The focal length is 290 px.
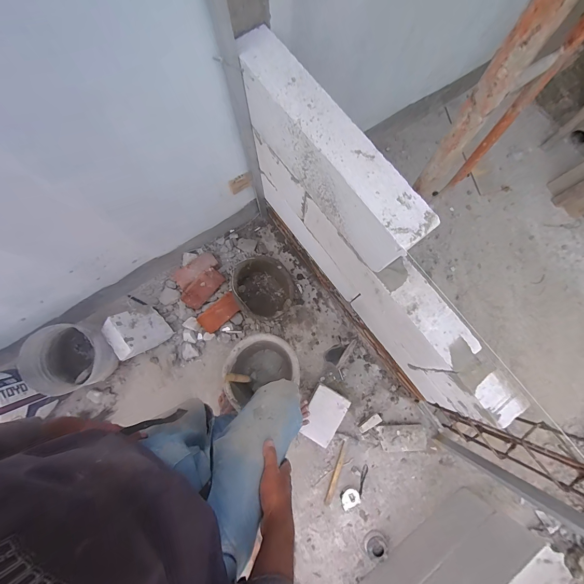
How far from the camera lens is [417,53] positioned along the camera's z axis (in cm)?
101.1

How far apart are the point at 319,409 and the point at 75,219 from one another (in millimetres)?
1035

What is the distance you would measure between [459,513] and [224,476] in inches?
41.48

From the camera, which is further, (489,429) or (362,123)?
(362,123)

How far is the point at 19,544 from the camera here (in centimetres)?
19.6

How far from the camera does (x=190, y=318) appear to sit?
1.273 metres

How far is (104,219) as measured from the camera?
2.820ft

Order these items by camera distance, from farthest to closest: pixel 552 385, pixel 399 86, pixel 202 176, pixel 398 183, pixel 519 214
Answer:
pixel 519 214, pixel 552 385, pixel 399 86, pixel 202 176, pixel 398 183

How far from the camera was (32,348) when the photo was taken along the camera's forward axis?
107.0 cm

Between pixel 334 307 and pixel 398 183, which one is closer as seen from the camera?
pixel 398 183

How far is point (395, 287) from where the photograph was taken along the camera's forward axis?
2.478 ft

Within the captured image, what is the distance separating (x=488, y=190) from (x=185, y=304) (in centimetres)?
155.3

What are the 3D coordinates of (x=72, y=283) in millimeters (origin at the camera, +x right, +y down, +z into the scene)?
(-794, -31, 1063)

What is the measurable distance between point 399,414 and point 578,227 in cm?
126.0

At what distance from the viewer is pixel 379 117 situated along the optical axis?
1279 millimetres

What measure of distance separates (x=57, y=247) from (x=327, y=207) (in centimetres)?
78.6

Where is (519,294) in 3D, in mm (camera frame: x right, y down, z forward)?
(1035, 11, 1331)

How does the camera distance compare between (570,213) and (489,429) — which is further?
(570,213)

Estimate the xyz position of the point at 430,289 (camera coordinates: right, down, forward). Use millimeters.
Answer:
(354, -7, 751)

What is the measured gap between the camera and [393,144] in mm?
1471

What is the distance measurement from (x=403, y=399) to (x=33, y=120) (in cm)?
141.2

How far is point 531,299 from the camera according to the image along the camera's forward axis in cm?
133.1

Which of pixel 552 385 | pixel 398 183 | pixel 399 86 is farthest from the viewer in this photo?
pixel 552 385
